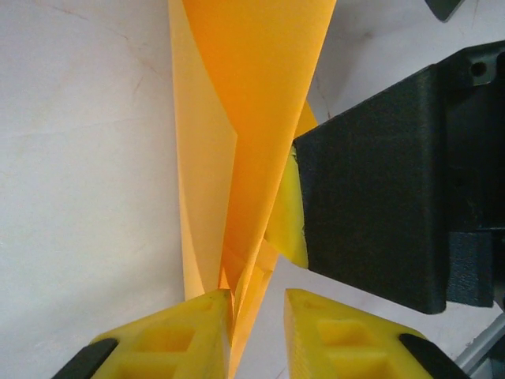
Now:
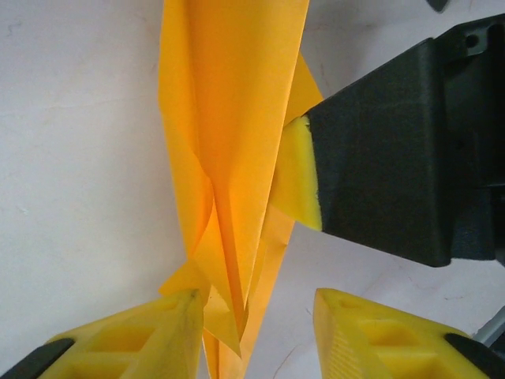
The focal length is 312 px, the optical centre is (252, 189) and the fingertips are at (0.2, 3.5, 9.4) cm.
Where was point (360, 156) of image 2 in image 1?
[350, 192]
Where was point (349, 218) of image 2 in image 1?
[337, 258]
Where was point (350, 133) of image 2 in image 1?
[340, 166]
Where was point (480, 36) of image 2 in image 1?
[488, 64]
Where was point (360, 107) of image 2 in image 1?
[353, 139]
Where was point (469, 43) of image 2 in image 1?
[475, 71]
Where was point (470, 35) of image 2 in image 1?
[477, 62]
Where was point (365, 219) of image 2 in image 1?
[356, 263]
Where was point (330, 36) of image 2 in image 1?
[326, 47]
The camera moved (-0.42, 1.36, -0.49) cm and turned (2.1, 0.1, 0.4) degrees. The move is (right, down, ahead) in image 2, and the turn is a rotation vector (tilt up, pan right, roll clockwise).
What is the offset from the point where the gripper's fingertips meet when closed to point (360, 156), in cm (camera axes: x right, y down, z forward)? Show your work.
Same point in image 1: (350, 192)
Lens distortion: small
Without the rotation = (350, 192) rotated by (-2.1, -0.1, -0.4) degrees = (350, 203)
Shift in y = 203 - 156 = 47 px
Pixels from centre = 203 - 189 = 14 px
Depth = (focal length · move down - pixels from centre · move ahead) / shift = (312 · 1.36 - 14 · (-0.49)) / 47 = (424.32 - (-6.86)) / 47 = 431.18 / 47 = 9.2 cm
Right of the camera = (x - centre x) · depth / focal length = (360 - 252) · 9.2 / 312 = 3.2 cm
Down from the camera = (y - centre y) · depth / focal length = (156 - 189) · 9.2 / 312 = -1.0 cm
From the fingertips = (right, down, depth) - fingertips = (3.2, -1.0, 9.2) - (0.2, 3.5, 9.4) = (3.0, -4.5, -0.2) cm
Would closing now pinch that exact spot? no
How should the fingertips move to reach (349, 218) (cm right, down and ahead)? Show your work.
Same point in image 1: (337, 258)
Lens distortion: small
Without the rotation = (337, 258) rotated by (-2.1, -0.1, -0.4) degrees = (338, 269)
Shift in y = 269 - 218 = 51 px
Pixels from centre = 269 - 189 = 80 px
Depth = (focal length · move down - pixels from centre · move ahead) / shift = (312 · 1.36 - 80 · (-0.49)) / 51 = (424.32 - (-39.2)) / 51 = 463.52 / 51 = 9.1 cm
Right of the camera = (x - centre x) · depth / focal length = (349 - 252) · 9.1 / 312 = 2.8 cm
Down from the camera = (y - centre y) · depth / focal length = (218 - 189) · 9.1 / 312 = 0.8 cm
From the fingertips = (right, down, depth) - fingertips = (2.8, 0.8, 9.1) - (0.2, 3.5, 9.4) = (2.6, -2.7, -0.3) cm
Would closing now pinch that exact spot? no
